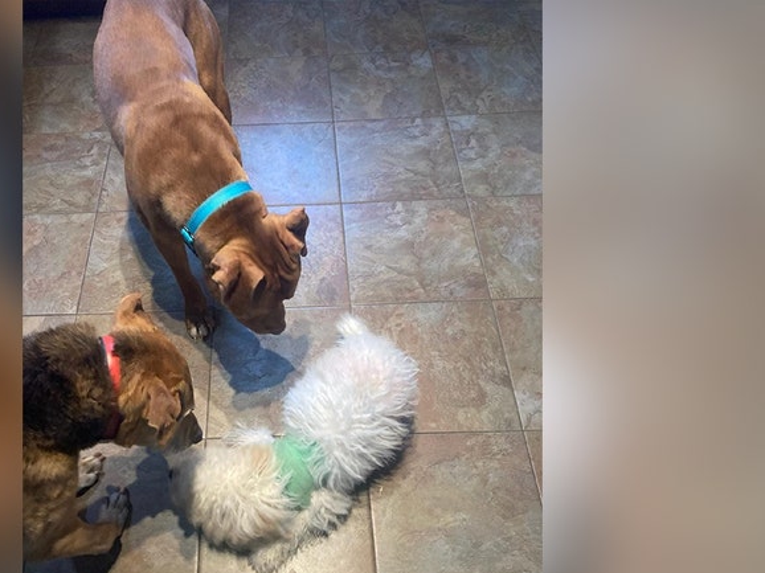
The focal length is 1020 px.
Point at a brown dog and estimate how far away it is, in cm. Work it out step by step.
Position in the image: (93, 413)
Edges: (40, 559), (140, 294)
Size in the image = √((140 − 40)² + (559 − 294)²) = 283 px
Physical size ≈ 44.2 cm
Distance = focal length × physical size ÷ size in the image = 1020 × 44.2 ÷ 283 = 159.3 cm
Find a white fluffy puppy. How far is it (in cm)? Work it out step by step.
Position in the image: (307, 453)
Edges: (209, 540), (408, 357)
Size in the image = √((408 − 209)² + (540 − 357)²) = 270 px
Physical size ≈ 48.2 cm
Distance = focal length × physical size ÷ size in the image = 1020 × 48.2 ÷ 270 = 182.1 cm
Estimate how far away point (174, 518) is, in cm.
183.6
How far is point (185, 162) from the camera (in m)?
1.960
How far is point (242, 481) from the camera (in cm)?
178.3
